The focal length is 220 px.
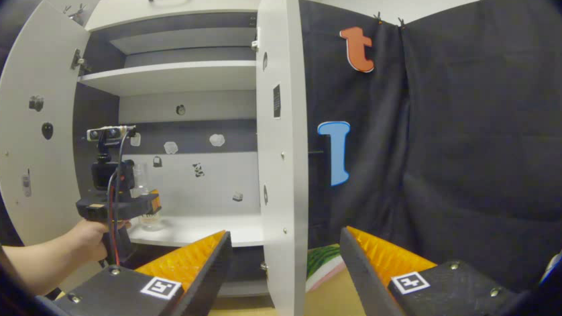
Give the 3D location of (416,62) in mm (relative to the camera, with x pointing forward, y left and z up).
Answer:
(870, -734, 568)

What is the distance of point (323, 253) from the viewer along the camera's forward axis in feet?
2.284

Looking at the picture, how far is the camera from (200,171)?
2.277ft

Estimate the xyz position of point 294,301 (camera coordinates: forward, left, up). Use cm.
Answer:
(21.3, -1.7, -20.7)

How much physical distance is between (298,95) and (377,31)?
1123mm

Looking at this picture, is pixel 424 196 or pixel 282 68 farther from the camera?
pixel 424 196

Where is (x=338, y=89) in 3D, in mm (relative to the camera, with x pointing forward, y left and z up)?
(860, -250, 333)

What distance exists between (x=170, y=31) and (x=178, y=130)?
0.364 m

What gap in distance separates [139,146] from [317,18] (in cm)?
97.4

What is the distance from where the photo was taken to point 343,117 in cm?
88.6

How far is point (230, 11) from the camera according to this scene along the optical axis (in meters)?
0.392

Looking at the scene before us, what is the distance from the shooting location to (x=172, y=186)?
67.6cm

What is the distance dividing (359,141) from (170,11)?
0.907 metres

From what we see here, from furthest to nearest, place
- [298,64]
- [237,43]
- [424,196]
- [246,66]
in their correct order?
[424,196] → [237,43] → [246,66] → [298,64]

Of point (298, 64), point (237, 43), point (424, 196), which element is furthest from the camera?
point (424, 196)

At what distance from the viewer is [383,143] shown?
0.923 m

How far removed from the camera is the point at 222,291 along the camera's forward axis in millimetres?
481

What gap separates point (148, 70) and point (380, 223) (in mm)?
1222

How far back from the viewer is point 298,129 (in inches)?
7.47

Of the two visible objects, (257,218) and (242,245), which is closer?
(242,245)

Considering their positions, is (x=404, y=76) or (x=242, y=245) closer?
(x=242, y=245)

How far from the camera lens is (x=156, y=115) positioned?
618 mm

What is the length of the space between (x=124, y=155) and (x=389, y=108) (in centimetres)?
115.5
